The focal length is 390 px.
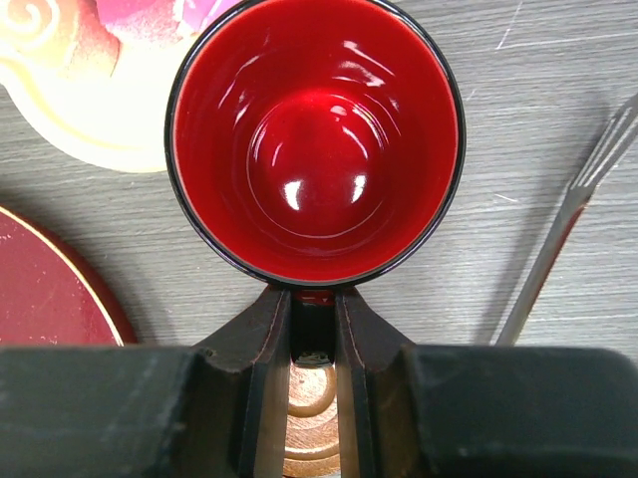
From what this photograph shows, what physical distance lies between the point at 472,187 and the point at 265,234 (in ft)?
0.424

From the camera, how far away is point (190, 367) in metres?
0.038

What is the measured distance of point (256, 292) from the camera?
0.235m

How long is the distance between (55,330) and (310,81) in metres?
0.223

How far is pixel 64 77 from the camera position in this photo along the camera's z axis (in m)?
0.206

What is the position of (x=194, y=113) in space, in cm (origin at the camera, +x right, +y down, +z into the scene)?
(-3.9, -3.9, 12.2)

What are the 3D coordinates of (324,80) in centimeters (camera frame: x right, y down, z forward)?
(0.2, -6.0, 14.8)

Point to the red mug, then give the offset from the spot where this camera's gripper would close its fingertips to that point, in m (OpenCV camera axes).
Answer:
[314,139], offset (0.000, -0.058, 0.011)

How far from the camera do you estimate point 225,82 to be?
12.9cm

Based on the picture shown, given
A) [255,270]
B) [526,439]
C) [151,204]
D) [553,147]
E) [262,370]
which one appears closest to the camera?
[526,439]

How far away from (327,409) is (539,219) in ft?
0.533

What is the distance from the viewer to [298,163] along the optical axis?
0.161 metres

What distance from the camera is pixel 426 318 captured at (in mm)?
226

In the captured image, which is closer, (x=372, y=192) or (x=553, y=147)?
(x=372, y=192)

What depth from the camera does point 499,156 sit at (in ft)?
0.717

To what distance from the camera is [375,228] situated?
0.482 ft

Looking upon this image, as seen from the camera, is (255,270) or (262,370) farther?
(255,270)

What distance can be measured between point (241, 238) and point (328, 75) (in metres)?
0.069
